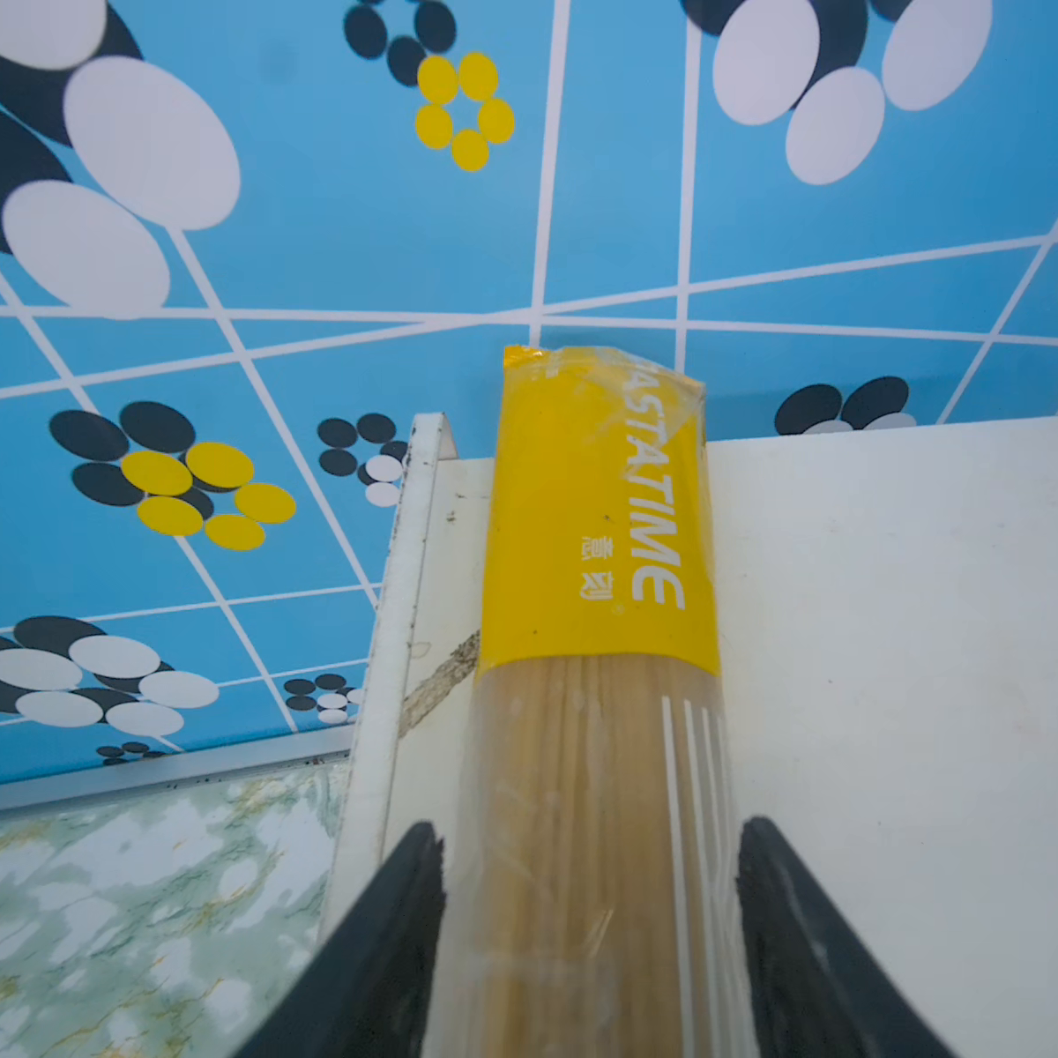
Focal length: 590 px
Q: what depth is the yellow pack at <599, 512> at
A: 18.7 cm
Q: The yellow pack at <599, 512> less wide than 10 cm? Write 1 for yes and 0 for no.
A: 1
